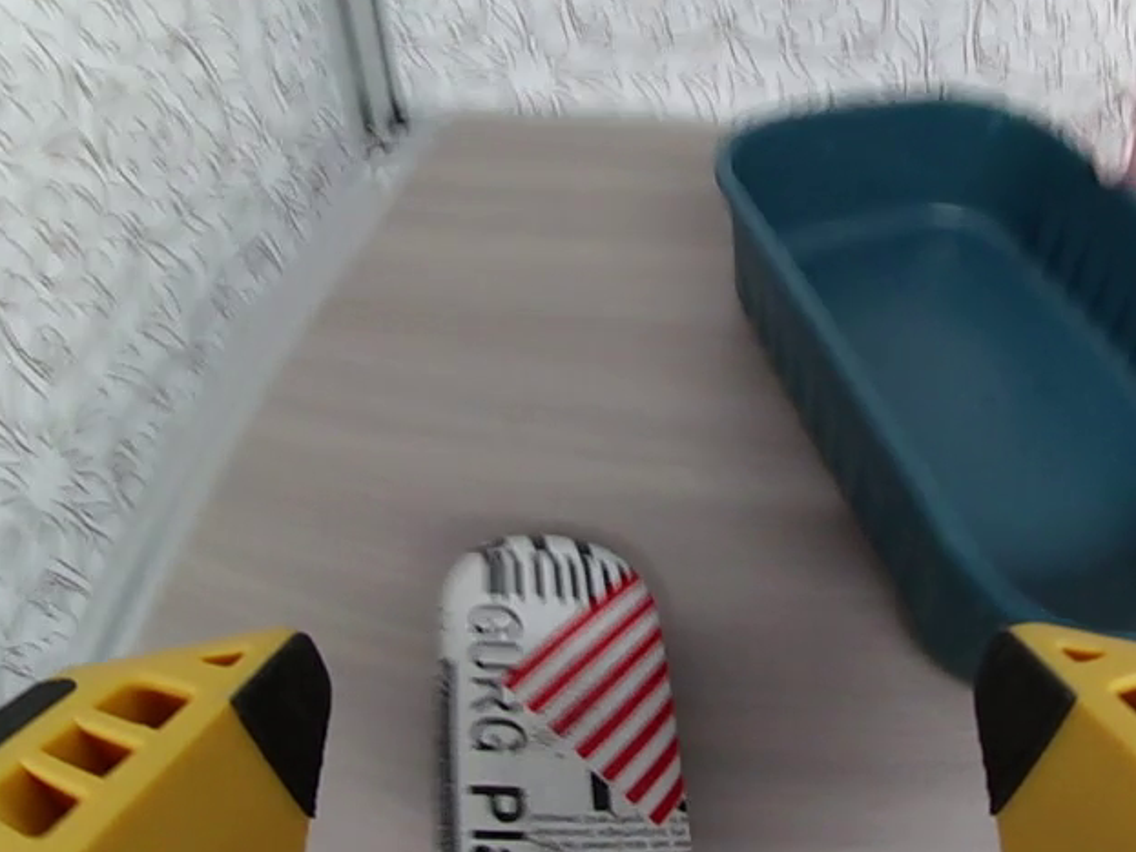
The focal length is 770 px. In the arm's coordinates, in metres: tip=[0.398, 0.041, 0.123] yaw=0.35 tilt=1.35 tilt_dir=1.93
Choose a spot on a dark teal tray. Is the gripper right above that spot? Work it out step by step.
Dark teal tray: at (1062, 431)
Spot straight below the gripper: (646, 823)
Gap right in the picture ≈ 0.160 m
Gap up in the picture ≈ 0.129 m
Picture right, in the arm's axes = (cos(yaw), sin(yaw)) = (cos(0.35), sin(0.35)) = (0.939, 0.343)
Picture up, in the arm's axes = (-sin(yaw), cos(yaw)) = (-0.343, 0.939)
Move = gap right × picture right + gap up × picture up = 0.160 × (0.939, 0.343) + 0.129 × (-0.343, 0.939) = (0.106, 0.176) m
Goal = tip + move = (0.398, 0.041) + (0.106, 0.176) = (0.504, 0.217) m
Length of the move = √(0.106² + 0.176²) = 0.205 m
Lined up (within 0.02 m)? 0.205 ≥ 0.02, so no
